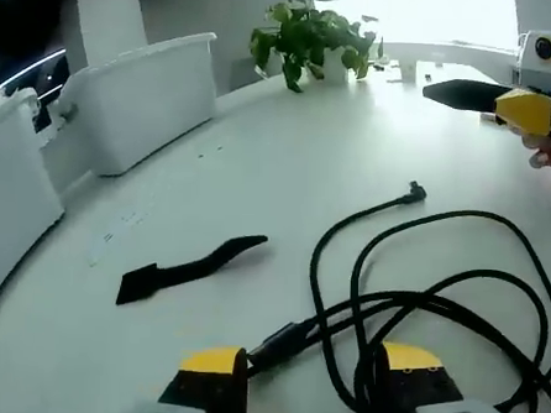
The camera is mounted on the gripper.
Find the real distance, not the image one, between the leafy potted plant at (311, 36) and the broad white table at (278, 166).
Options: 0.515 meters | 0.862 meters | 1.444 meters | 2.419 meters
0.515 meters
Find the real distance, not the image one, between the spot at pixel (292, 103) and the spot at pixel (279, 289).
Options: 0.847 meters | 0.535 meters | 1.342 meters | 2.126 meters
0.535 meters
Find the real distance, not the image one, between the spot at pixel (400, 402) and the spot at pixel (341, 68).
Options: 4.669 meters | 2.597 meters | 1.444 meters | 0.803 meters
0.803 meters
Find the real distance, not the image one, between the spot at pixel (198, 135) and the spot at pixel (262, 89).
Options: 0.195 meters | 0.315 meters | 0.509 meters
0.509 meters
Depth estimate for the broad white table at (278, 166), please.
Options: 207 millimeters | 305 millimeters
305 millimeters
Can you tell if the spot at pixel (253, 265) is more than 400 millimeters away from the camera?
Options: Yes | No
No
